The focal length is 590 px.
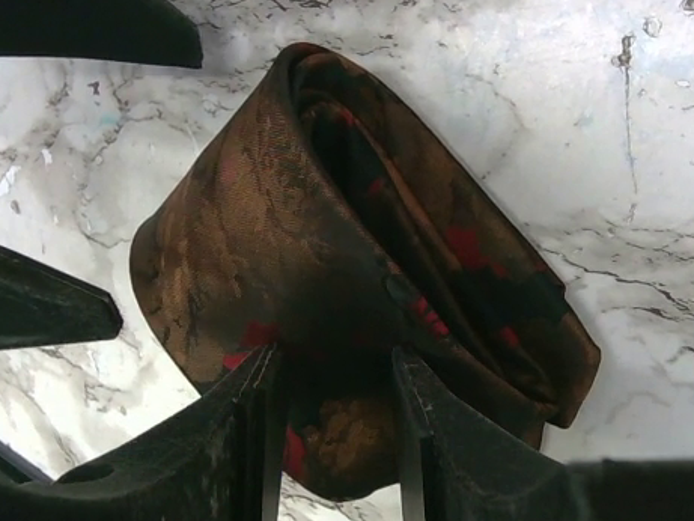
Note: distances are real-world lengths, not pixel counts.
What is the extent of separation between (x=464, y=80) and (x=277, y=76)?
5.3cm

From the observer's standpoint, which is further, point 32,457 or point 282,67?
point 32,457

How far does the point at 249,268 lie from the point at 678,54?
0.364 ft

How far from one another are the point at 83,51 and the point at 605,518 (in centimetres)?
19.1

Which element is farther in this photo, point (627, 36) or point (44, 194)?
point (44, 194)

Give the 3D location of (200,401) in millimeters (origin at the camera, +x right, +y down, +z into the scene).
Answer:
(-26, 25, 103)

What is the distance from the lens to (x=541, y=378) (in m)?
0.150

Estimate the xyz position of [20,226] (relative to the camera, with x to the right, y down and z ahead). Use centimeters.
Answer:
(-15.7, -1.6, 28.5)

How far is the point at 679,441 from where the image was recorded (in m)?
0.148

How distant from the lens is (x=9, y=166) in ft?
0.920

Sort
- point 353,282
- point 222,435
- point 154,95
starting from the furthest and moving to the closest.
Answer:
1. point 154,95
2. point 353,282
3. point 222,435

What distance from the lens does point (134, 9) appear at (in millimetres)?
168

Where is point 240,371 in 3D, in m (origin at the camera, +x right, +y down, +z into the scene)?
(-0.022, 0.023, 0.121)

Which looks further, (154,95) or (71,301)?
(154,95)

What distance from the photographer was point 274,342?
14.6cm

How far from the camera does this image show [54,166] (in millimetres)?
262

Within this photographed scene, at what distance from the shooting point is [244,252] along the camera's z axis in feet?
0.466

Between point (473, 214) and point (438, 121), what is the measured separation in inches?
1.17

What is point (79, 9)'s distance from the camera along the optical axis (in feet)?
0.554

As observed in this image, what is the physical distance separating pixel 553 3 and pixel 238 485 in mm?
131

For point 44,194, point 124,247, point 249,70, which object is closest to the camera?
point 249,70

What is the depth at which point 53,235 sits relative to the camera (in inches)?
10.74

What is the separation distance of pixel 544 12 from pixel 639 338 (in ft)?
0.281
